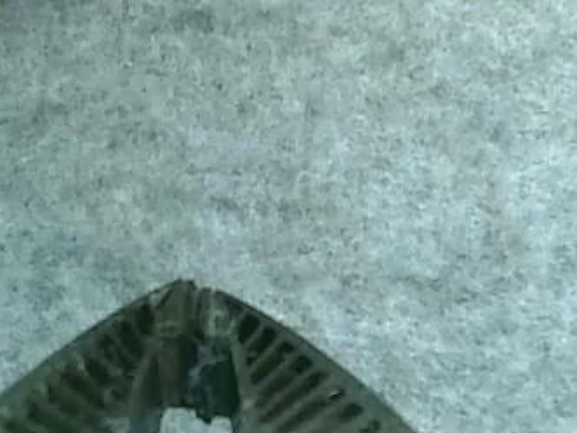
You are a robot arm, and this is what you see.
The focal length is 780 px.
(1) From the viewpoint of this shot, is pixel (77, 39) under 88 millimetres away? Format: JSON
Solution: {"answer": false}
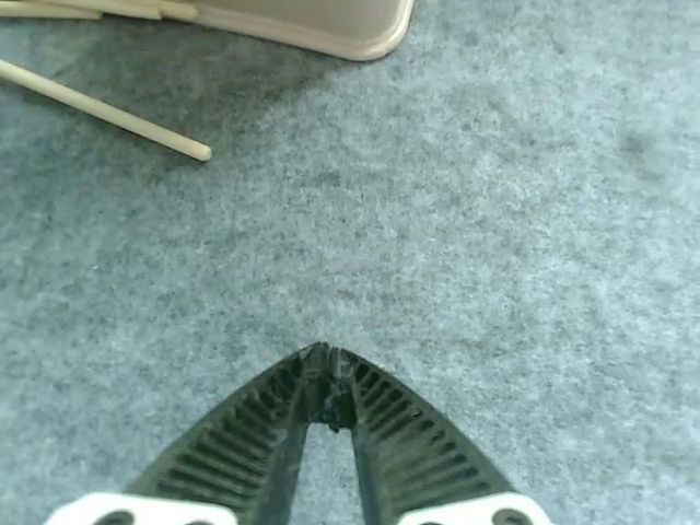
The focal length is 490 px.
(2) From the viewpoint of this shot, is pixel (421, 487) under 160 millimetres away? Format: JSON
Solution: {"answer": true}
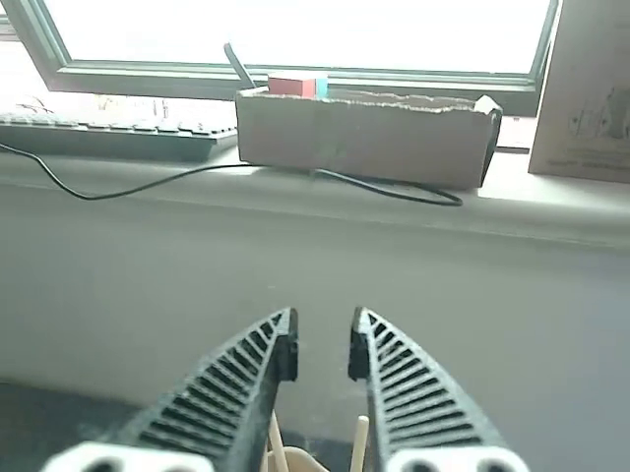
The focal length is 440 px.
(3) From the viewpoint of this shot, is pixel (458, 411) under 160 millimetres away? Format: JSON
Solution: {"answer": true}
